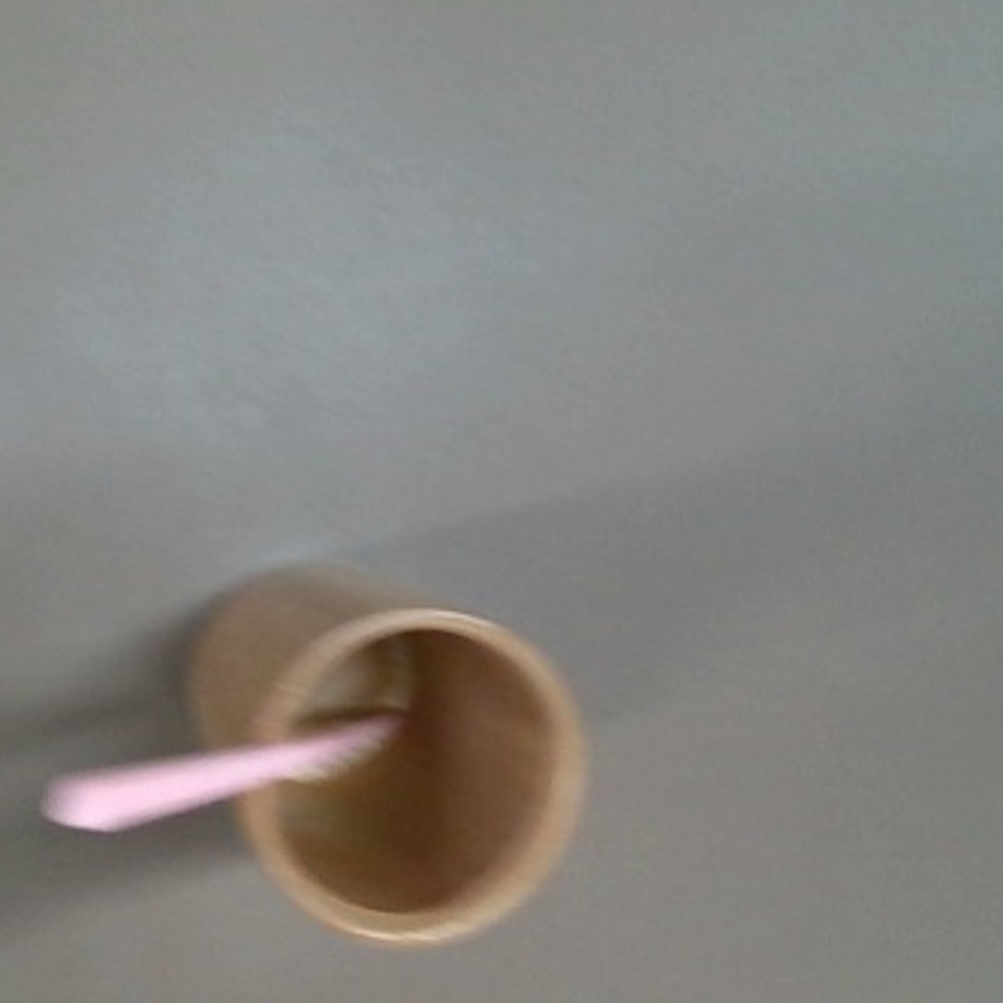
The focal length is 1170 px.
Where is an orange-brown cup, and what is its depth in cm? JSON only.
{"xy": [411, 847], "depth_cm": 33.2}
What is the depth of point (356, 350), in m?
0.378
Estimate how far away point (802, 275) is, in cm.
41.2
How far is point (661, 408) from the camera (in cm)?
40.7
